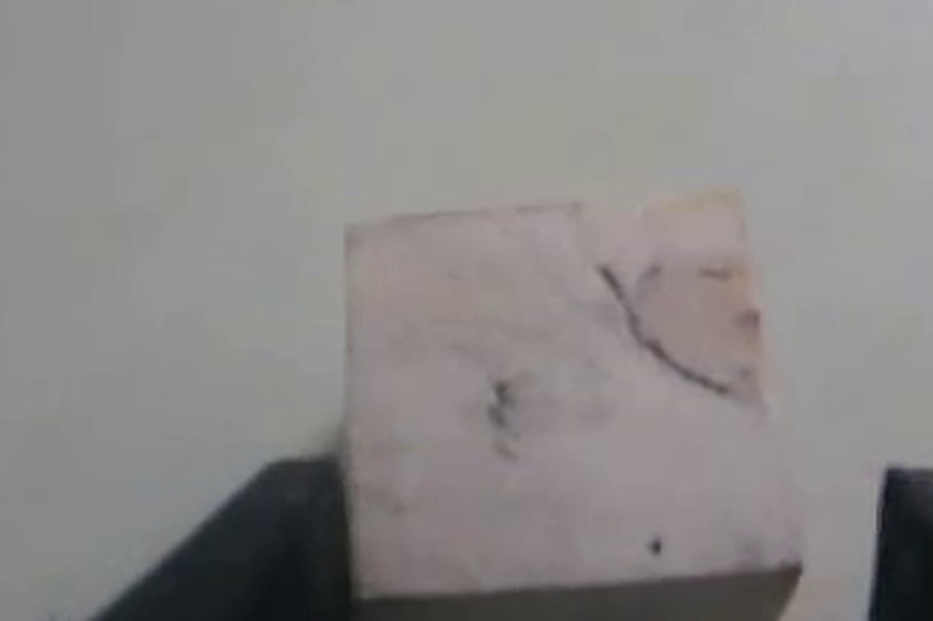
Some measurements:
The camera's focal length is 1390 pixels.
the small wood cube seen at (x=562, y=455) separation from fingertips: 0.015 m
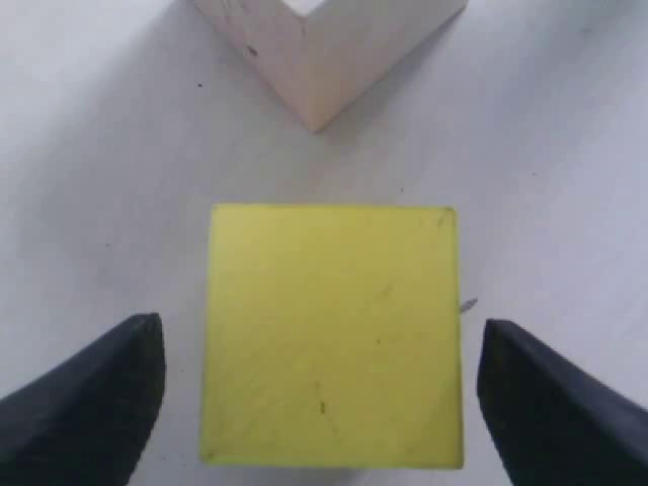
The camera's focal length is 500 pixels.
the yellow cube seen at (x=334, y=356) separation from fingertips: 0.009 m
